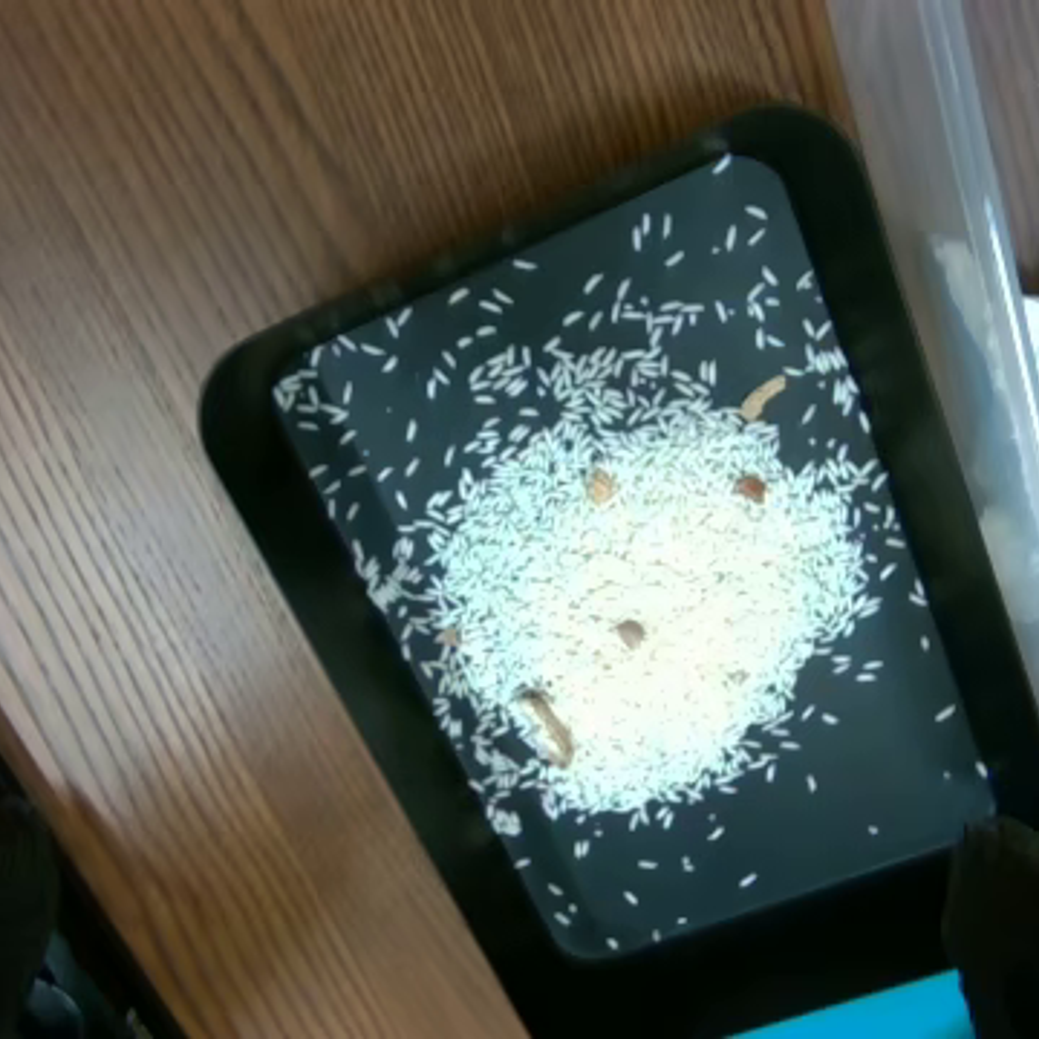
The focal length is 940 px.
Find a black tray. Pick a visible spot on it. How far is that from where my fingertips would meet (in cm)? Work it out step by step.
Where the fingertips would meet: pixel (496, 854), depth: about 9.5 cm
Black tray: pixel (838, 939), depth: about 32.9 cm
Ahead = object depth - fingertip depth = 32.9 - 9.5 = 23.4 cm
Right of the fingertips: about 11.8 cm
Down from the fingertips: about 11.4 cm
Straight-line distance = sqrt(ahead^2 + right^2 + down^2) = sqrt(23.4^2 + 11.8^2 + 11.4^2) = 28.6 cm
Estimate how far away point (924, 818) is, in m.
0.330
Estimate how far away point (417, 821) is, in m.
0.328
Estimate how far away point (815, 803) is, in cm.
33.0
